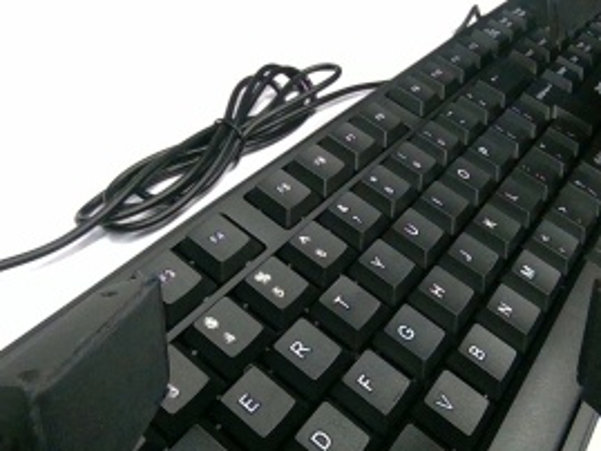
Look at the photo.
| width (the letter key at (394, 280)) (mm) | 17 |
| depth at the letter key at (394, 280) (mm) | 142 |
